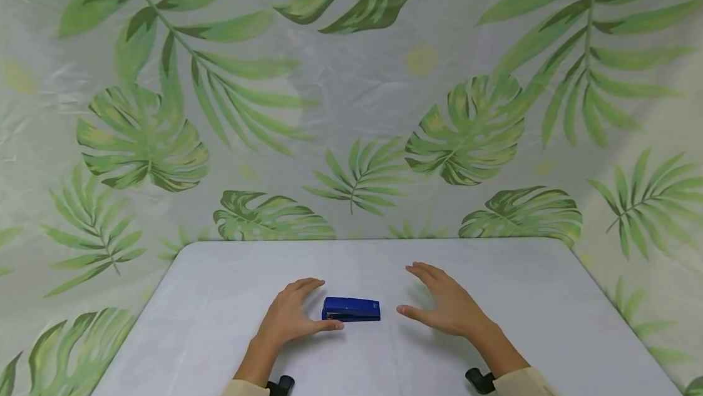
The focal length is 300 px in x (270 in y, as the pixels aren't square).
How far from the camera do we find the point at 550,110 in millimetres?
533

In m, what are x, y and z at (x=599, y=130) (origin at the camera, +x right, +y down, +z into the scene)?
(0.469, -0.141, 0.568)

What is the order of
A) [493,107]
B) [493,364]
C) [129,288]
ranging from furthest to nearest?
[129,288] → [493,107] → [493,364]

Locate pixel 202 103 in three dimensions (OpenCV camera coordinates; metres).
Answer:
(-0.270, -0.189, 0.544)

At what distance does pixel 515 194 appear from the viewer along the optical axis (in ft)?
2.243

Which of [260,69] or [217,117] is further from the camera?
[217,117]

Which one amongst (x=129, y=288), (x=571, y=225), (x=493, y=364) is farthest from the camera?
(x=571, y=225)

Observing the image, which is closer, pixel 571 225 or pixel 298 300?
pixel 298 300

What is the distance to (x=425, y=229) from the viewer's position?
78.1 cm

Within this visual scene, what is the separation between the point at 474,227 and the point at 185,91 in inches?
27.98

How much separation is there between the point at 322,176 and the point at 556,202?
0.557 m

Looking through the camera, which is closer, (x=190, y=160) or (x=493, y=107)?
(x=493, y=107)

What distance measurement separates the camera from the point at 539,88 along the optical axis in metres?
0.500

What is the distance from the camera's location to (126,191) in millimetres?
609

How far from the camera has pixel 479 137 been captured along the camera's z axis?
581 millimetres

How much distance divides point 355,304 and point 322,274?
0.446 ft

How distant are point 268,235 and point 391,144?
0.419 meters

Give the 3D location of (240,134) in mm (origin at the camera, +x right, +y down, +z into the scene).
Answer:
(-215, -137, 582)

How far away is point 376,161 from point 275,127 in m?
0.208

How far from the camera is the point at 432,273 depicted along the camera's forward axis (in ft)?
1.859

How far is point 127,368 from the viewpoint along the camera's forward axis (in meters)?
0.552

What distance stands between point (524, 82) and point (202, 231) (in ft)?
2.573

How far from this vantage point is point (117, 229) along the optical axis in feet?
1.888
